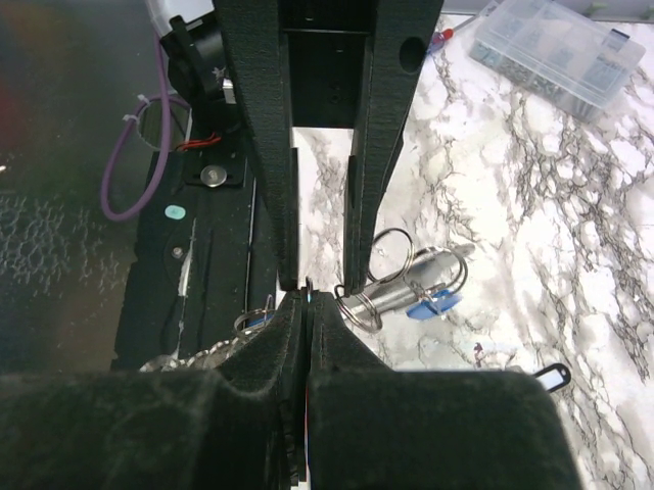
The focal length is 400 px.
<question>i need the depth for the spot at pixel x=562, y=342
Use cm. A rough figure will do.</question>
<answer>Estimated at 42 centimeters.</answer>
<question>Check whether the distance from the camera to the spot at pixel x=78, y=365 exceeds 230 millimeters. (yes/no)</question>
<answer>Yes.</answer>
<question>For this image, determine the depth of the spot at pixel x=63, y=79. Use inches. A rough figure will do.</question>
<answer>Roughly 21 inches from the viewpoint.</answer>
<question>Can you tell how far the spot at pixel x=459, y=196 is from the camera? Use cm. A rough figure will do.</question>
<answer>I'd estimate 48 centimeters.</answer>
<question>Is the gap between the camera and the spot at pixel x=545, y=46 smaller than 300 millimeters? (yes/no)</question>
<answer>No.</answer>
